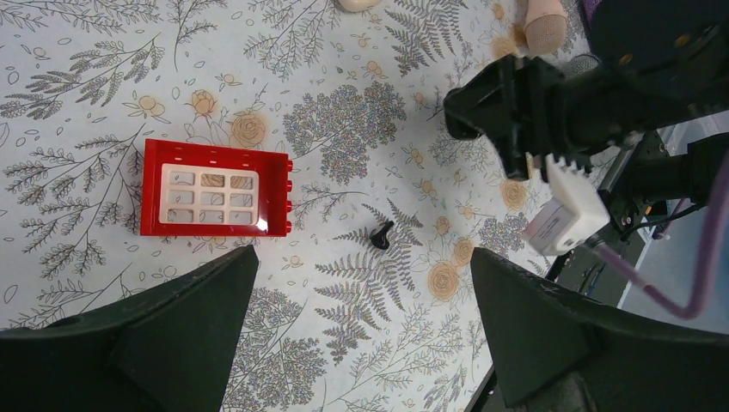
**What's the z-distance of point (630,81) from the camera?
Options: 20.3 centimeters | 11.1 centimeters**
20.3 centimeters

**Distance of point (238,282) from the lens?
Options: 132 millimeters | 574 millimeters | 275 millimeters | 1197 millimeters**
132 millimeters

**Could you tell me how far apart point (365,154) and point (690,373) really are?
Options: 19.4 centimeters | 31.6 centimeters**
31.6 centimeters

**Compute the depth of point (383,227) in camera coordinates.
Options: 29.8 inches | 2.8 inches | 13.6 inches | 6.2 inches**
13.6 inches

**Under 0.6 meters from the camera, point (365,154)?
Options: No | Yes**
Yes

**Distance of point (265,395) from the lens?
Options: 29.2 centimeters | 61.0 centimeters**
29.2 centimeters

